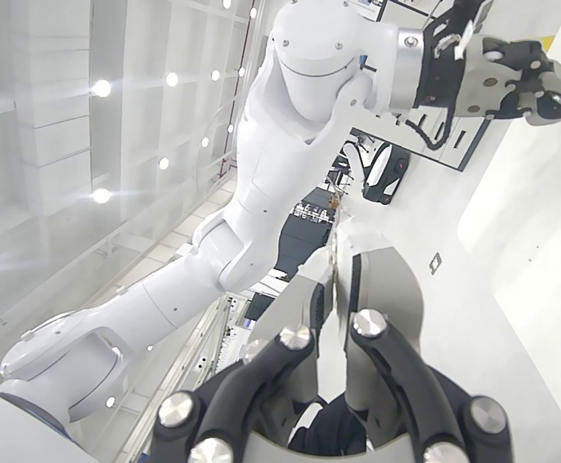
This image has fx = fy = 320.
farther from camera: point column 215, row 127 or point column 454, row 151? Return JSON.
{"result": "point column 215, row 127"}

Distance of point column 548, row 336 from the lens (cm)? Return JSON.
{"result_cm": 26.9}

If you stretched a string from point column 548, row 336 straight to point column 237, row 102, how long would it be (cm)? Return JSON.
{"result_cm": 654.1}

How far is point column 366, row 102 from where the picture was taken (cm)? Return JSON.
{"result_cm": 29.8}

